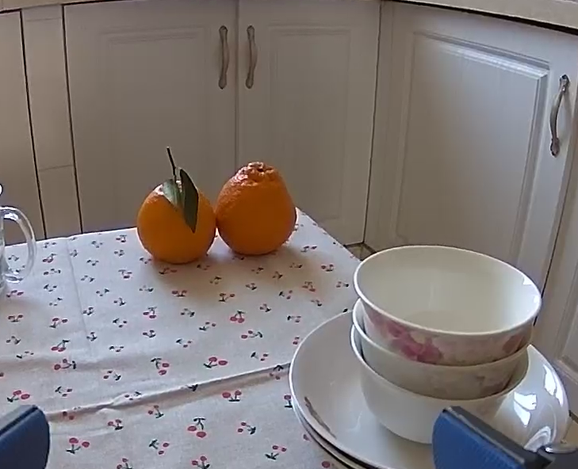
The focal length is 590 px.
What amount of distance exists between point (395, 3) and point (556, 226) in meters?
0.67

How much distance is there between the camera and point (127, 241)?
2.050ft

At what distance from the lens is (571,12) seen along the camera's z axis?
83.9 cm

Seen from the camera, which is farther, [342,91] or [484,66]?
[342,91]

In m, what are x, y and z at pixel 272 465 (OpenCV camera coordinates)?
(-0.009, 0.143, 0.348)

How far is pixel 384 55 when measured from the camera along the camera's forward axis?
4.667ft

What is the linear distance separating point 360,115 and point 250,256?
3.202ft

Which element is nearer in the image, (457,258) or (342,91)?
(457,258)

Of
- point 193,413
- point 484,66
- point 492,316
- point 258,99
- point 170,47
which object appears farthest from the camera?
point 258,99

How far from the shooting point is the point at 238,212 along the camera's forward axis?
582mm

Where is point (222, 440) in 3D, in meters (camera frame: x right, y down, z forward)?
(-0.042, 0.133, 0.365)

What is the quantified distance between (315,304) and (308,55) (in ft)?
3.20

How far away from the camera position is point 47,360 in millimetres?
426

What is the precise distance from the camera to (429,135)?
4.344 feet

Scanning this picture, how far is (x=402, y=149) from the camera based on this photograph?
4.699 ft

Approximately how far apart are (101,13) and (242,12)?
31.4cm

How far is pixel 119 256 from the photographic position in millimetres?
593

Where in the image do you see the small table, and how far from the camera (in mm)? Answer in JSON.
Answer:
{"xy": [90, 374], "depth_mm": 414}
